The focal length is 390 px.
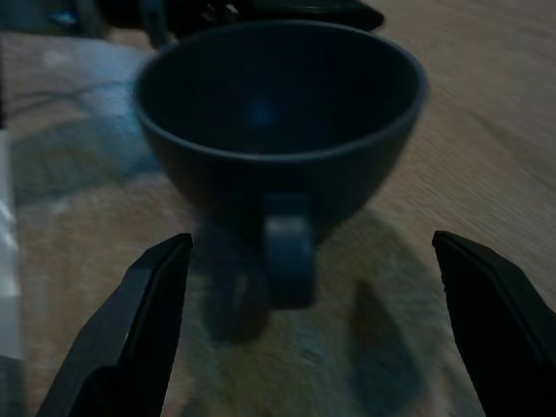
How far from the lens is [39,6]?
0.587 ft

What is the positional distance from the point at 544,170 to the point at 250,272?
15.7 cm

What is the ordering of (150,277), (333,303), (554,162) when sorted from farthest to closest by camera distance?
(554,162) > (333,303) > (150,277)

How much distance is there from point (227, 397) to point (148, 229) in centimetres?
8.1

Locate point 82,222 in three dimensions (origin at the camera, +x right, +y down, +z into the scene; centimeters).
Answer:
(-8.9, 0.6, 17.8)

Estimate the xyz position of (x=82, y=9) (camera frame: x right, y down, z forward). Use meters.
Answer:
(-0.093, -0.095, 0.184)

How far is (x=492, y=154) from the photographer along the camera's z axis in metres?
0.205

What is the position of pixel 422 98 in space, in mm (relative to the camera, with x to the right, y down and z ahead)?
(43, -33, 115)

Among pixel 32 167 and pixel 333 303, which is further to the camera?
pixel 32 167

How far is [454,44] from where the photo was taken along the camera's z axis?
0.286m

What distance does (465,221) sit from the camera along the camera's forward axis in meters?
0.174

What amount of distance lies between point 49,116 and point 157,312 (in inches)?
8.18

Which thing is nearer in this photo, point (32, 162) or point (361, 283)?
point (361, 283)

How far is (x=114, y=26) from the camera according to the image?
0.196 metres

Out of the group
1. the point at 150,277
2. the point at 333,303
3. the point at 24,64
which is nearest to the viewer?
the point at 150,277

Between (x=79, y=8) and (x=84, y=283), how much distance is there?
130mm

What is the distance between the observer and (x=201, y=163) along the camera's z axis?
9.9 centimetres

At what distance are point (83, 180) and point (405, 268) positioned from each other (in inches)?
6.22

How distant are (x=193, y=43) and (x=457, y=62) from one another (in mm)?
204

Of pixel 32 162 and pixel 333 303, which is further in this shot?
pixel 32 162

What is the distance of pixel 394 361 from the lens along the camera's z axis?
0.135 m

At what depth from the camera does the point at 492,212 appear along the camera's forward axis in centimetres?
17.7

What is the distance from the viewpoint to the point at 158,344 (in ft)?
0.258
